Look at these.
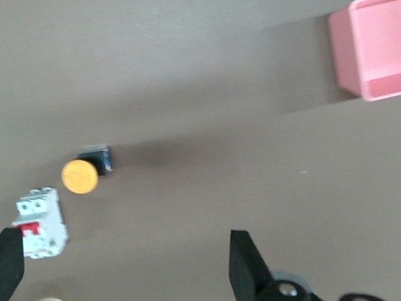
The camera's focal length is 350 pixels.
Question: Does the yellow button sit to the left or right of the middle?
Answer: left

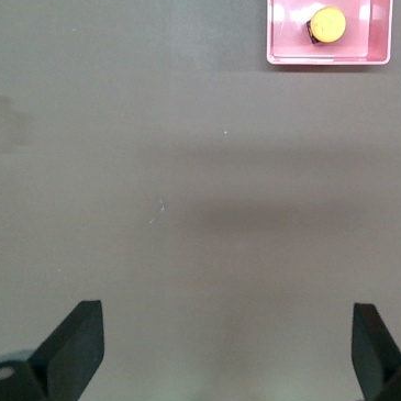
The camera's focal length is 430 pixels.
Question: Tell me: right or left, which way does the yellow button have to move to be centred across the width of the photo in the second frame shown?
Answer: left

